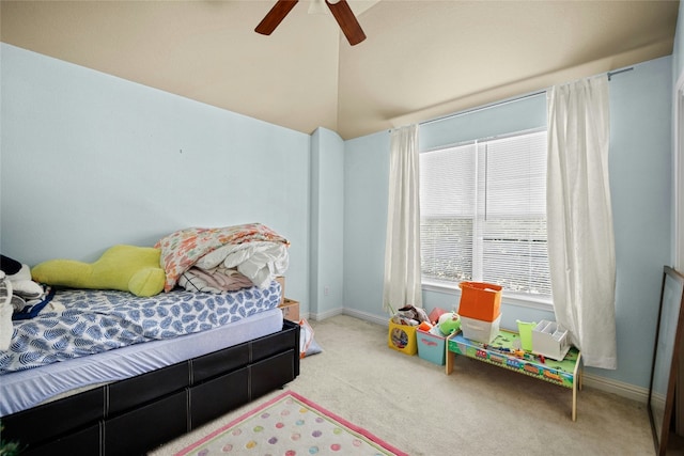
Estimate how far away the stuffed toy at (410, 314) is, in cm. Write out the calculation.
Edges: (394, 315), (427, 315)
True span: about 31.4 cm
Apparent span = 427 - 394 = 33 px
Focal length: about 300 px
Distance from the camera = focal length * true span / apparent span = 300 * 31.4 / 33 = 285.5 cm
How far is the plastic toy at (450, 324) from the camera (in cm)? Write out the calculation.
Edges: (447, 312), (447, 336)
True span: about 20.5 cm
Apparent span = 336 - 312 = 24 px
Distance from the camera = focal length * true span / apparent span = 300 * 20.5 / 24 = 256.2 cm
